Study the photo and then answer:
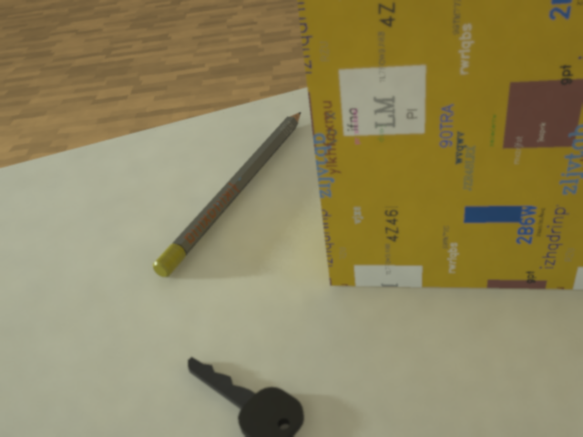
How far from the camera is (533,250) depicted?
0.706ft

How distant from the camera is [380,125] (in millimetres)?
192

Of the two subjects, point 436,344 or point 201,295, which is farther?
point 201,295

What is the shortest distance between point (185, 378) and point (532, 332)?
0.417ft

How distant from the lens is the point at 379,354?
0.697 feet

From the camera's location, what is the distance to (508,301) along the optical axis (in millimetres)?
224

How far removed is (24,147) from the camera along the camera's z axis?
1330 mm

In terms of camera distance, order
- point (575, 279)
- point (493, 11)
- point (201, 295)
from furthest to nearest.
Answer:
1. point (201, 295)
2. point (575, 279)
3. point (493, 11)

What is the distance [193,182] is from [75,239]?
0.068m

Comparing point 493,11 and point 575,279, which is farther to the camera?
point 575,279

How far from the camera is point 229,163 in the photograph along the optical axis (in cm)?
32.9

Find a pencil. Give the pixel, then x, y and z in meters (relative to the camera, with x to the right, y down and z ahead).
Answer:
(223, 199), at (-0.033, -0.009, 0.288)

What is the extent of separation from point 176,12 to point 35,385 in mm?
1925

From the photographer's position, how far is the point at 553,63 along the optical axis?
0.562 ft

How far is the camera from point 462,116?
18.6 centimetres

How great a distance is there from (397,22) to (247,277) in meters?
0.127

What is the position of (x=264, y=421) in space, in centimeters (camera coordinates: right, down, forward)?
(-0.9, 6.7, 19.3)

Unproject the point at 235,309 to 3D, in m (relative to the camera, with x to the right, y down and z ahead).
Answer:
(-0.023, 0.037, 0.239)
